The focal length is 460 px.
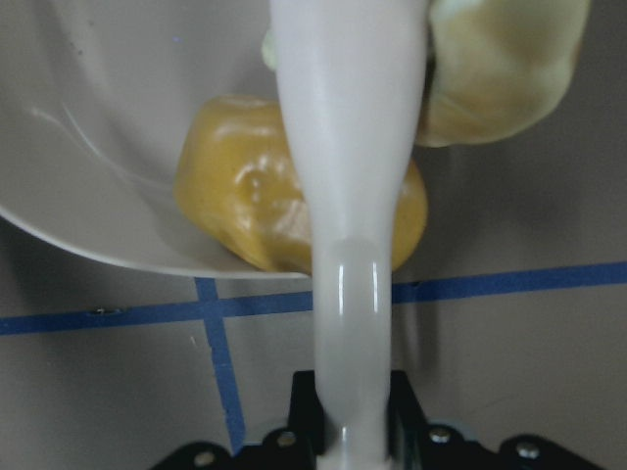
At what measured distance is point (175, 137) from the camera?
0.632 feet

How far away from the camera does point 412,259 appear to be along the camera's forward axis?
7.90 inches

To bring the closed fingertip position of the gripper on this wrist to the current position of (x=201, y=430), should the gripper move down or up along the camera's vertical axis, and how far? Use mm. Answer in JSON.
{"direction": "down", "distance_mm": 45}

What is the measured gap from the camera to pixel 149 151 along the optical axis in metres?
0.196

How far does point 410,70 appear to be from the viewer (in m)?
0.118

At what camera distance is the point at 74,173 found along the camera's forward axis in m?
0.198

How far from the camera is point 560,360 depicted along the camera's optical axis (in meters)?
0.207

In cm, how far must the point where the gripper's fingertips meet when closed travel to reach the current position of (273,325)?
6.7

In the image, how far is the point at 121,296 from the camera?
8.75 inches

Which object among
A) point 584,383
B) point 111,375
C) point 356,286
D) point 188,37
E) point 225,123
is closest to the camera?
point 356,286

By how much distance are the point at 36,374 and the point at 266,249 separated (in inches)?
6.83

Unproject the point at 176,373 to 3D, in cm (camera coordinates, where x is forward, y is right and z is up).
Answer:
(23.2, -7.0, -7.0)

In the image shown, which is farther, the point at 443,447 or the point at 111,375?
the point at 111,375

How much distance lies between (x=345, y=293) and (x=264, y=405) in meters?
0.128

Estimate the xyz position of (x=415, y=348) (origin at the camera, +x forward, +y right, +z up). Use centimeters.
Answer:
(21.3, 4.7, -5.2)

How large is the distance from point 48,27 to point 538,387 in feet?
0.873

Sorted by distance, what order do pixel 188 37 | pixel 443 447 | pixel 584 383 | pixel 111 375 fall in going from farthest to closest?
pixel 111 375 > pixel 584 383 > pixel 188 37 > pixel 443 447

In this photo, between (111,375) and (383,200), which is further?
(111,375)

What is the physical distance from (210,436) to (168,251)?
11.4cm

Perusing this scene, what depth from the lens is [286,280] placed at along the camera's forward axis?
210 mm

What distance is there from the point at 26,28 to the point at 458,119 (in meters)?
0.178

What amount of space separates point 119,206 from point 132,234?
0.016m

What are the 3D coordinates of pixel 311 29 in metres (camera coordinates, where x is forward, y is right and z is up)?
(0.116, -0.001, 0.053)

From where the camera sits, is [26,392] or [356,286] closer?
[356,286]

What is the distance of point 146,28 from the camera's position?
0.182 meters

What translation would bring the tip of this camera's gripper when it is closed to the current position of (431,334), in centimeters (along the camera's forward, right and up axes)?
(5.0, 4.2, 1.3)

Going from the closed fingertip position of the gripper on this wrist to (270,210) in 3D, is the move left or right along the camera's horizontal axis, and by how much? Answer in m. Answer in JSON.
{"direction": "left", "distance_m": 0.027}
